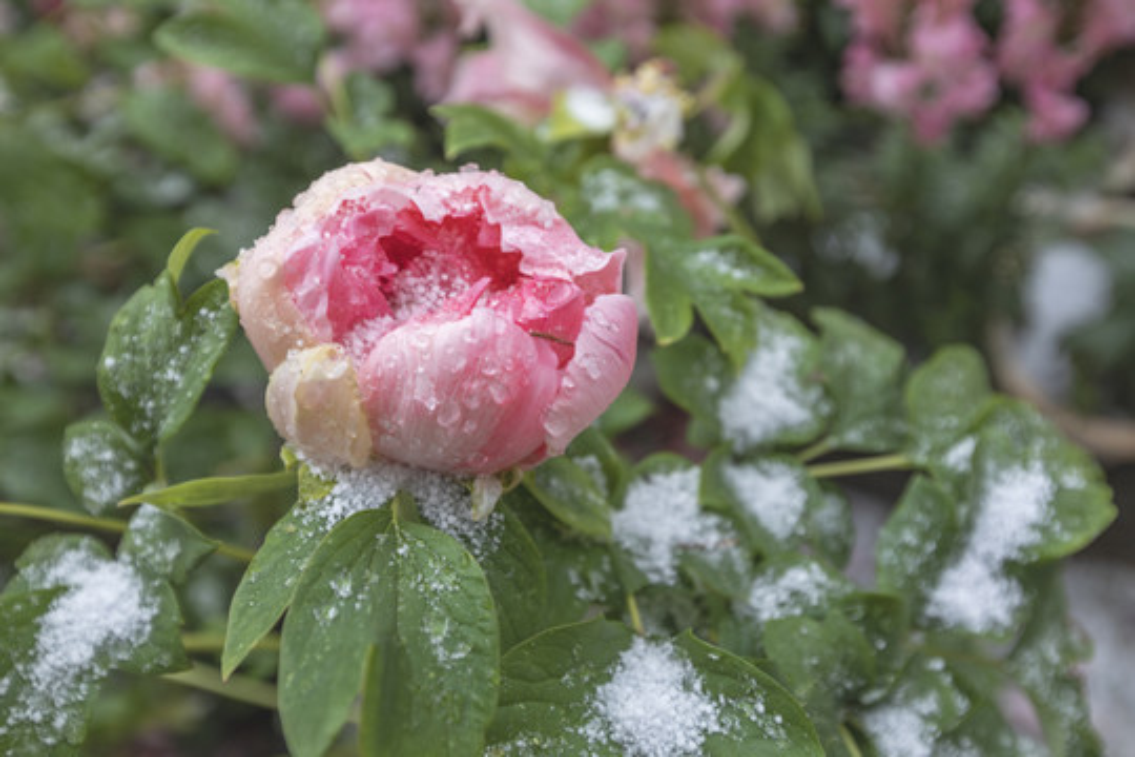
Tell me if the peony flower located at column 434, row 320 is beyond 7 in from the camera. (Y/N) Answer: Y
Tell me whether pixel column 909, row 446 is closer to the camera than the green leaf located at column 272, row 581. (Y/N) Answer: N
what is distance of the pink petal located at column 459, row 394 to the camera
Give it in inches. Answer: 12.2 in
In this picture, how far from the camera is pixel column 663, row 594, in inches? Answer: 15.6 in
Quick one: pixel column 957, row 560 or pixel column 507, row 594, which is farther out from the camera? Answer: Pixel column 957, row 560
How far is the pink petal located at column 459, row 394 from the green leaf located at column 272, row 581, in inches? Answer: 2.3 in
